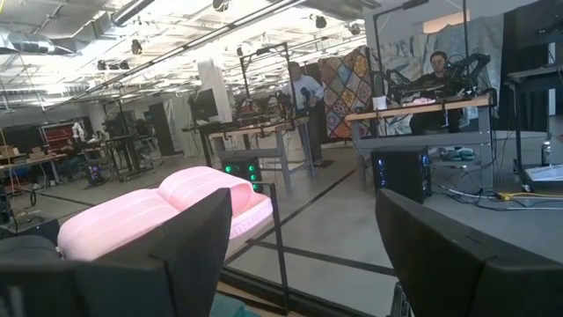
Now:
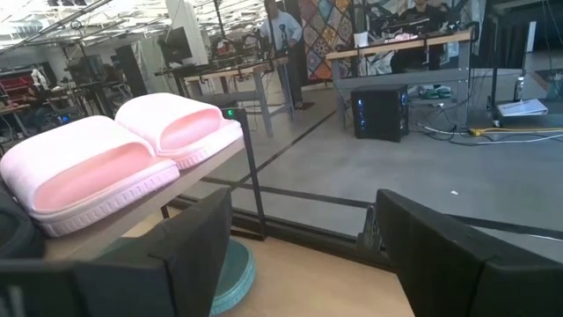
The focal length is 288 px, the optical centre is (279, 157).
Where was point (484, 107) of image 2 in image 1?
[510, 171]
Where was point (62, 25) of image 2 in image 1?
[105, 86]
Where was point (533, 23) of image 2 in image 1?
[552, 90]
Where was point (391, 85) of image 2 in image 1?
[412, 147]
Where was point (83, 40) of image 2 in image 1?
[121, 98]
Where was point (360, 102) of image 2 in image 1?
[380, 162]
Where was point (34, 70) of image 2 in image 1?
[76, 123]
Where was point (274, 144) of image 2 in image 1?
[293, 201]
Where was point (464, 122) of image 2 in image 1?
[490, 186]
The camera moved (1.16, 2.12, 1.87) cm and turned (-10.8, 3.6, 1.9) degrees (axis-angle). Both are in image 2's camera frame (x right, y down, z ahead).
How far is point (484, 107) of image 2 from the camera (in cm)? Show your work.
Same point in image 1: (510, 171)
Lens distortion: small
With the camera's turn undone = (510, 171) rotated by (10.8, -3.6, -1.9) degrees = (483, 110)
Disparity in y = 110 - 107 = 3 px, too small to triangulate
Depth by eye ~ 300.5 cm
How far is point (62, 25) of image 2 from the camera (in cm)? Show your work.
Same point in image 1: (105, 86)
Lens distortion: small
With the camera's turn undone = (105, 86) rotated by (10.8, -3.6, -1.9) degrees = (63, 27)
Disparity in y = 27 - 25 = 2 px, too small to triangulate
Depth by eye ~ 440.2 cm
